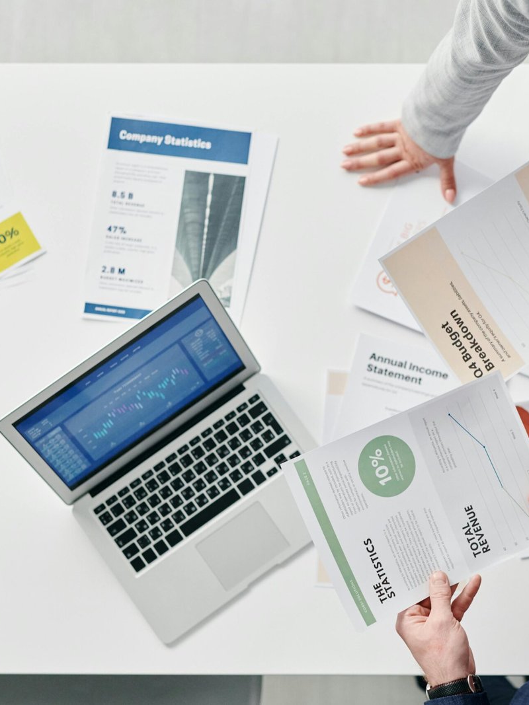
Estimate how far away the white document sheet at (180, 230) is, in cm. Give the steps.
Endpoints: (167, 121), (139, 319)
True size ≈ 29.7 cm
Size in pixels = √((167 − 139)² + (319 − 121)²) = 200 px
Focal length ≈ 760 px
Depth = focal length × true size ÷ size in pixels = 760 × 29.7 ÷ 200 = 112.9 cm
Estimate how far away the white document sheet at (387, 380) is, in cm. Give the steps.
Endpoints: (330, 437), (459, 382)
True size ≈ 20.1 cm
Size in pixels = √((459 − 330)² + (437 − 382)²) = 140 px
Depth = focal length × true size ÷ size in pixels = 760 × 20.1 ÷ 140 = 109.1 cm
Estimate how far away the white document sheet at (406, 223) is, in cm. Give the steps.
Endpoints: (460, 162), (381, 318)
True size ≈ 26.0 cm
Size in pixels = √((460 − 381)² + (318 − 162)²) = 175 px
Depth = focal length × true size ÷ size in pixels = 760 × 26.0 ÷ 175 = 112.9 cm
